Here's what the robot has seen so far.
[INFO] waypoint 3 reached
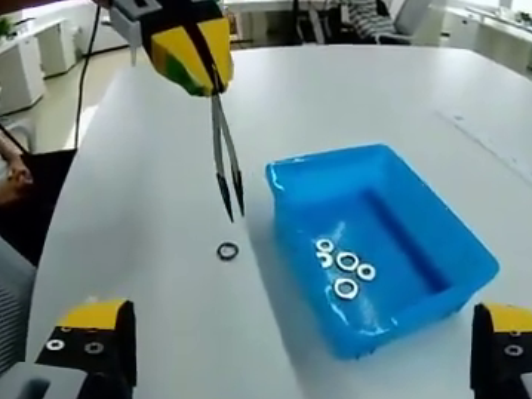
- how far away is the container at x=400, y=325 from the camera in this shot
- The distance from the camera to the container at x=400, y=325 is 0.149 m.
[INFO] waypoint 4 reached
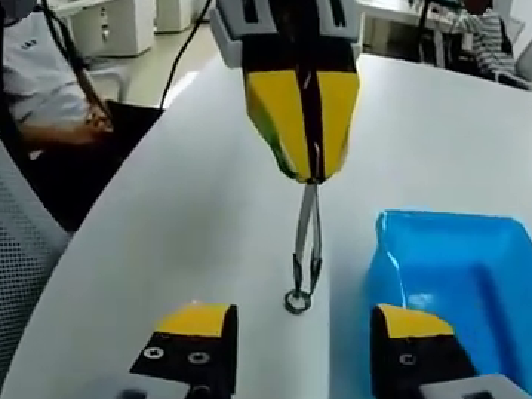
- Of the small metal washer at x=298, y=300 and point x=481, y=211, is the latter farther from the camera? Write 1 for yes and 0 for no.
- 1
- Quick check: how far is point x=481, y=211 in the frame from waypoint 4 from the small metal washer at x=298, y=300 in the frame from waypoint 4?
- A string stretched from point x=481, y=211 in the frame from waypoint 4 to the small metal washer at x=298, y=300 in the frame from waypoint 4 would measure 0.214 m.
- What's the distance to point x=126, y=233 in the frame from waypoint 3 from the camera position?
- Point x=126, y=233 in the frame from waypoint 3 has a depth from the camera of 0.277 m.
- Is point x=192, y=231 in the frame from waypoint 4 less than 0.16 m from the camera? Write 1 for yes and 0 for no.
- 0
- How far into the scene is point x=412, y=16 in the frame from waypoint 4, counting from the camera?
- The range from the camera to point x=412, y=16 in the frame from waypoint 4 is 1.642 m.
